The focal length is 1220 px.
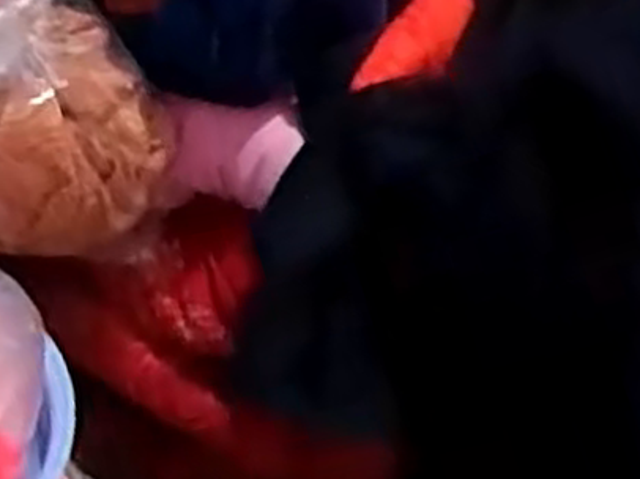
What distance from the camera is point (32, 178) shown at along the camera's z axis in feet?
2.661

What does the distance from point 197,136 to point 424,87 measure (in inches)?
7.31

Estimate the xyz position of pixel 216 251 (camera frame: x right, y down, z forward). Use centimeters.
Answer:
(-7.9, 0.9, 93.2)

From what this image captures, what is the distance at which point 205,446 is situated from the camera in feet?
3.374

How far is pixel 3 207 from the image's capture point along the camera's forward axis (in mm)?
822

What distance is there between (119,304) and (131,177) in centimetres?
16.2

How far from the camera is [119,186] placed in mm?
831

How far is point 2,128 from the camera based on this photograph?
31.09 inches

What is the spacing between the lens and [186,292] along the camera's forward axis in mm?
949

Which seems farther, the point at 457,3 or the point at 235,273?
the point at 235,273

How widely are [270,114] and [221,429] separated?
29.3 cm

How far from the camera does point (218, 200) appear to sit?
3.012 feet

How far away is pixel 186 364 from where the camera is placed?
3.231 feet

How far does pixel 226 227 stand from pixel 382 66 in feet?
0.643

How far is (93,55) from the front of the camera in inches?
32.23

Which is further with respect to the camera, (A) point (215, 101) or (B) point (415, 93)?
(A) point (215, 101)

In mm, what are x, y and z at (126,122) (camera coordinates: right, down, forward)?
(-135, -82, 847)

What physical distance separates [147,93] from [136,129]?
1.23 inches

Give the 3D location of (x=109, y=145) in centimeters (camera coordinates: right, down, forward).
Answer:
(-14.6, -6.5, 83.7)

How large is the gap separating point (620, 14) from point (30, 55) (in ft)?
1.239
